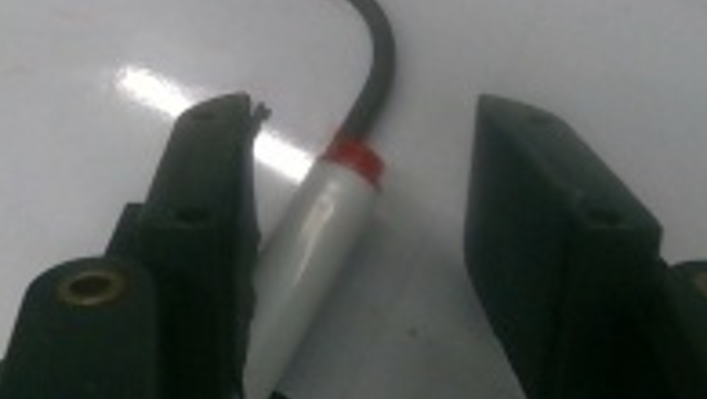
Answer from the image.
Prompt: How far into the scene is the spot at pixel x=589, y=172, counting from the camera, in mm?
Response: 81 millimetres.

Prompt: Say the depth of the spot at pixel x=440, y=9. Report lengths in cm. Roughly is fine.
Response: 13 centimetres.

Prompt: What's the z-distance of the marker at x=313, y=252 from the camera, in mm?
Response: 115 millimetres.

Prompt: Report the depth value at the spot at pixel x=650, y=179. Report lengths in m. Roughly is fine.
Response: 0.12 metres.

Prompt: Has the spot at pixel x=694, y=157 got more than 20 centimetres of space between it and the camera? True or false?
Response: False.

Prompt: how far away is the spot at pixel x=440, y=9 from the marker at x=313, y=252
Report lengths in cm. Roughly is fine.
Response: 5 centimetres.

